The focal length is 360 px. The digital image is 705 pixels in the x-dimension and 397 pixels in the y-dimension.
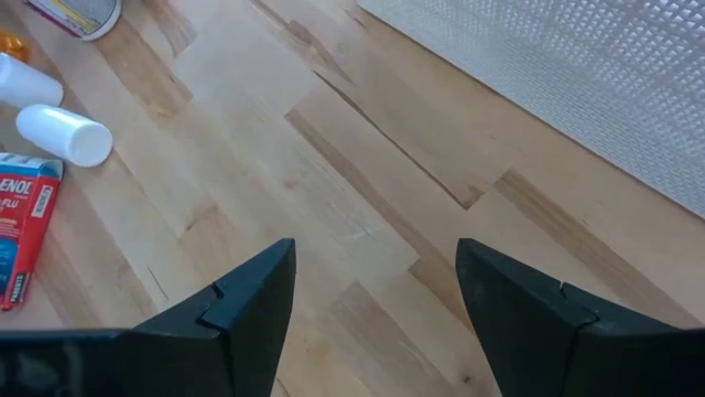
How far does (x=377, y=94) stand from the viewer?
28.2cm

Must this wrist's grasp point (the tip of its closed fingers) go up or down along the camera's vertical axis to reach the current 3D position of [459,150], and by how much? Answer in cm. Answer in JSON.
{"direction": "up", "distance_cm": 5.2}

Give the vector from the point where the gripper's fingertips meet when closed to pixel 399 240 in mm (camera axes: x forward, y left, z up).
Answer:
(145, -24, -12)

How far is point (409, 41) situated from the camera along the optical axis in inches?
11.26

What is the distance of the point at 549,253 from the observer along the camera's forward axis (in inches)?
9.09

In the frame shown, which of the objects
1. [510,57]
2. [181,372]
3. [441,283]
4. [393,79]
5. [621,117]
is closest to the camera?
[181,372]

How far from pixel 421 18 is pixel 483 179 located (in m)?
0.118

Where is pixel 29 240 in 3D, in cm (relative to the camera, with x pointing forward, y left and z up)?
(31.1, 28.1, -3.8)

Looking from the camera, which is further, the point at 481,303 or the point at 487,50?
the point at 487,50

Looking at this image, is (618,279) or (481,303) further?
(618,279)

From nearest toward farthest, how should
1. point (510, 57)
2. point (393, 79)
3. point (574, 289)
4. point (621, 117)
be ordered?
point (574, 289) < point (621, 117) < point (510, 57) < point (393, 79)

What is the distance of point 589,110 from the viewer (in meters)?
0.197

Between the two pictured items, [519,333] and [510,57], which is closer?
[519,333]

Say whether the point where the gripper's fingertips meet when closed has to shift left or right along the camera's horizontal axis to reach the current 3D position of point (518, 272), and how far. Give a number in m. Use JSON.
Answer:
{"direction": "right", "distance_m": 0.027}

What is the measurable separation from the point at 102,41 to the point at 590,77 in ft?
1.404

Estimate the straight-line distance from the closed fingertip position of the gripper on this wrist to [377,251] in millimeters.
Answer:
148

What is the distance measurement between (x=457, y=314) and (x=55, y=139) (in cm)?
34.9

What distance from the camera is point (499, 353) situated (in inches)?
3.33

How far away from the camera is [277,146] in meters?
0.292

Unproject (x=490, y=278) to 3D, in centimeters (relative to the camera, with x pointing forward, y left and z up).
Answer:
(8.6, -3.3, -1.9)

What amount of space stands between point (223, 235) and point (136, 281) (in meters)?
0.085

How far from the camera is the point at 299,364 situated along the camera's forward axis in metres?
0.250

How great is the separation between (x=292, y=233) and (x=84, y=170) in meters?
0.218

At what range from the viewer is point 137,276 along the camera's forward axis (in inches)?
11.56

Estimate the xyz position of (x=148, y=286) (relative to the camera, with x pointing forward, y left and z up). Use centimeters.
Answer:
(29.0, 16.4, -7.2)

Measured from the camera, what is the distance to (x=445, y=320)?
23.6 centimetres

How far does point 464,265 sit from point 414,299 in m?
0.150
